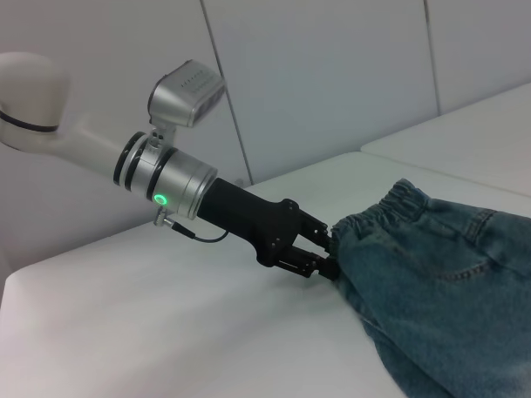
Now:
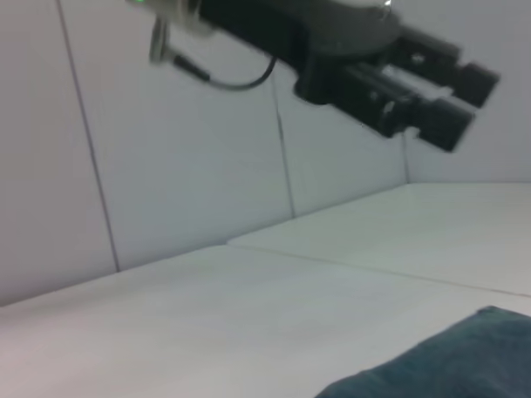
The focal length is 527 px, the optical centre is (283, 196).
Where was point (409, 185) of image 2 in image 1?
out of view
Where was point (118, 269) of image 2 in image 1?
[253, 182]
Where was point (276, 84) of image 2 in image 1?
out of view
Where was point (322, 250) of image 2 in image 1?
[470, 164]
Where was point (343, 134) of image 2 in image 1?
[504, 8]
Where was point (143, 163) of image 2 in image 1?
[269, 71]
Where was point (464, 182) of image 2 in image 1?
out of view
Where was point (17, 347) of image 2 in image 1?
[161, 273]
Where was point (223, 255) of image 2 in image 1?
[357, 167]
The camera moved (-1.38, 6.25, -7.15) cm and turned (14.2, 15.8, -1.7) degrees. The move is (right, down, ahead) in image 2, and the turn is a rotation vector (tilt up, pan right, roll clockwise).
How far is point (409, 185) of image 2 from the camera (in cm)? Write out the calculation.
In image 1: out of view, so can't triangulate
Estimated depth: about 130.8 cm
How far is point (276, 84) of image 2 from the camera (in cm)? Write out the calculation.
In image 1: out of view, so can't triangulate
Estimated depth: about 106.5 cm
